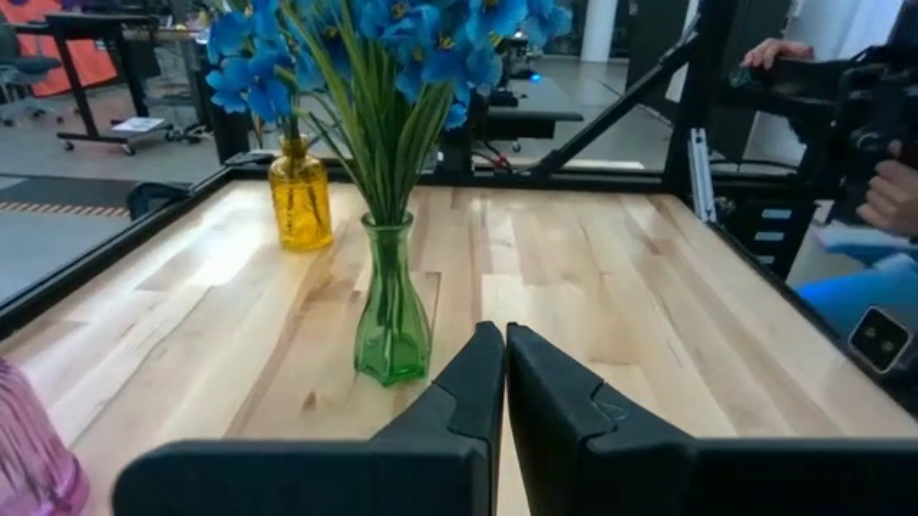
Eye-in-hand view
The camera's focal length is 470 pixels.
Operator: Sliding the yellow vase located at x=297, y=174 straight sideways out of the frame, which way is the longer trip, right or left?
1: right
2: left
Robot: 1
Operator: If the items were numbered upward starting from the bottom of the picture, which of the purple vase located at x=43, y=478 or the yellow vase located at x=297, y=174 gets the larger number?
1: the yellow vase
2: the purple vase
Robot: 1
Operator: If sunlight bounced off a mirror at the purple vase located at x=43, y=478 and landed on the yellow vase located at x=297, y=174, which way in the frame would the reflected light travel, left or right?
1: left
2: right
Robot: 2
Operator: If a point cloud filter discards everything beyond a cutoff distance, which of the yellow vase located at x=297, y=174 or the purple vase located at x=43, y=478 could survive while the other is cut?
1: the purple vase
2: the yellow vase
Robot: 1
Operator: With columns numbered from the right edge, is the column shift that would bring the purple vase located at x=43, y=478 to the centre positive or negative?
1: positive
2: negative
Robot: 2
